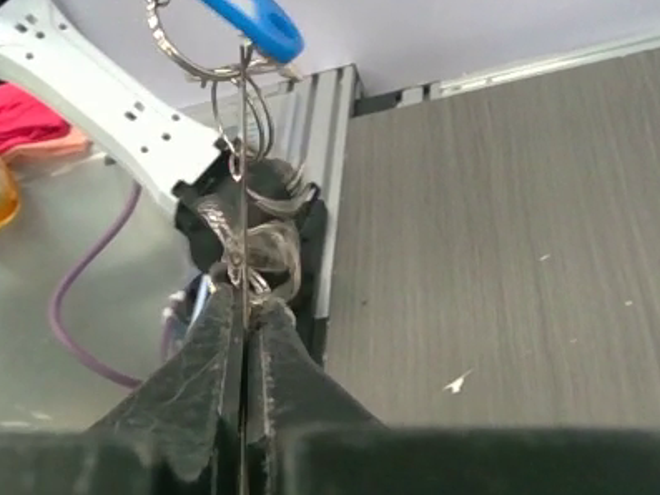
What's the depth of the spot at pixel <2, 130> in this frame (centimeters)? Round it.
Somewhere near 91 centimeters.
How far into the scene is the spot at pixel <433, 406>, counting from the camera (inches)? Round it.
Roughly 20 inches from the viewpoint.
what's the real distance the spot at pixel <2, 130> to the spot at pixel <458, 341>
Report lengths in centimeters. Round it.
About 68 centimeters, straight-line.
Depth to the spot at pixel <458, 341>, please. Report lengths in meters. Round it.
That's 0.53 meters.
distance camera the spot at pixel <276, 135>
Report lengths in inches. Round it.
It's roughly 30 inches from the lens.
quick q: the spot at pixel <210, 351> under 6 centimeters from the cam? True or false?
False
